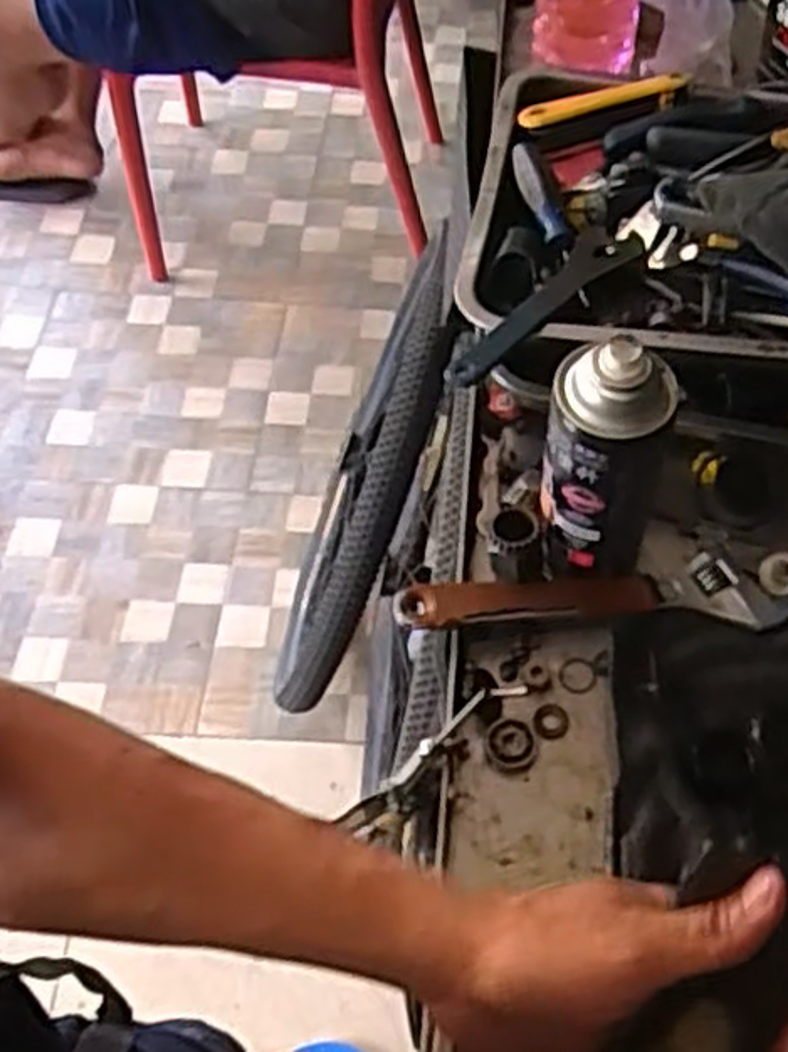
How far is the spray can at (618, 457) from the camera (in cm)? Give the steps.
Opposite edges: (629, 339), (571, 574)
Actual size ≈ 13.4 cm
Apparent size = √((629 - 571)² + (574 - 339)²) = 242 px
Focal length ≈ 1080 px
Distance from the camera = focal length · actual size / apparent size = 1080 · 13.4 / 242 = 59.8 cm
